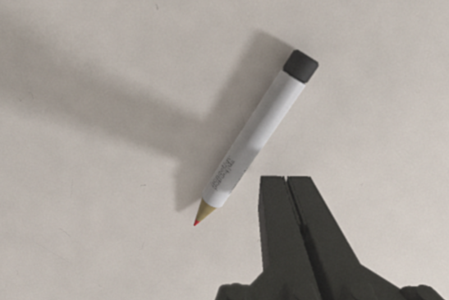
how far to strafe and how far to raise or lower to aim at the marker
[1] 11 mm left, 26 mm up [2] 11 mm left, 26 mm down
[1]
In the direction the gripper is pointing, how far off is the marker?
5 mm.
